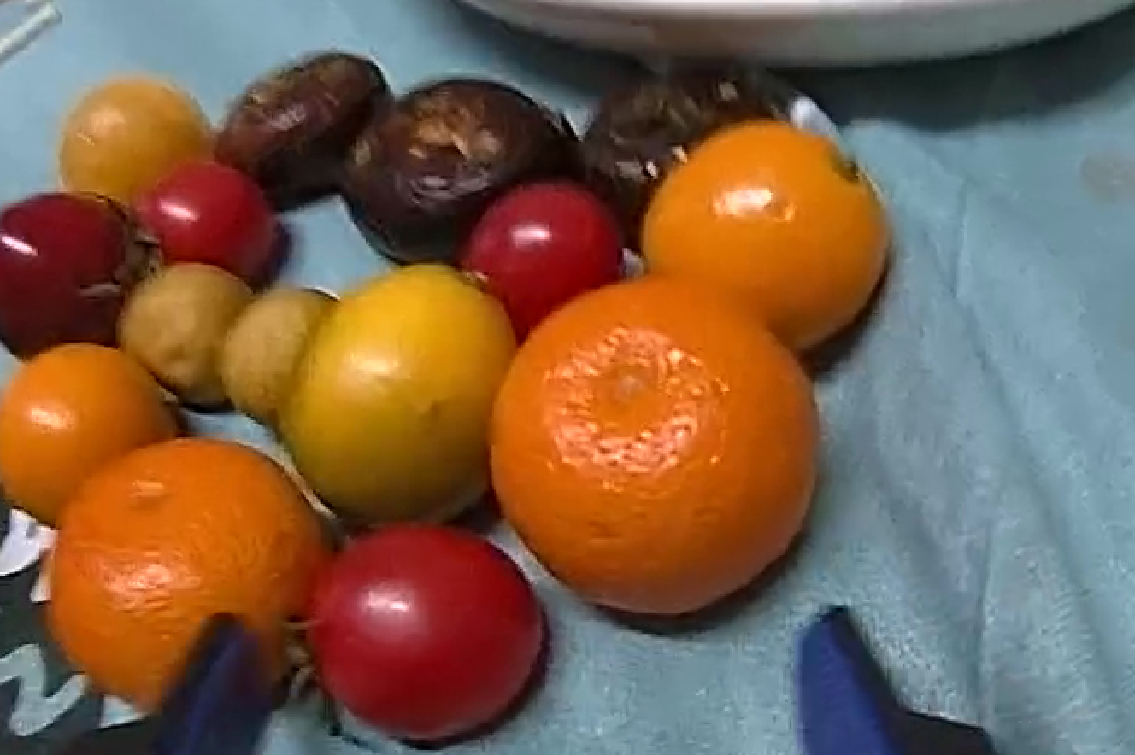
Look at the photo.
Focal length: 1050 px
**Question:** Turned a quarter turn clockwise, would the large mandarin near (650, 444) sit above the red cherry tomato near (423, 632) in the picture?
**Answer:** No

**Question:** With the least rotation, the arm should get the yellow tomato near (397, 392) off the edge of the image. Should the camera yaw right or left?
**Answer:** Right

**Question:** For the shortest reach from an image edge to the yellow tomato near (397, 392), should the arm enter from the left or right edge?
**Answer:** Left

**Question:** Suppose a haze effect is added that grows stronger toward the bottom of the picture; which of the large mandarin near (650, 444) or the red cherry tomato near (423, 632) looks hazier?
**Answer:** The red cherry tomato

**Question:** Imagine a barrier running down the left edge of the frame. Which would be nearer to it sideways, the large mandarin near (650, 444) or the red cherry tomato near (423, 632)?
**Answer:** The red cherry tomato

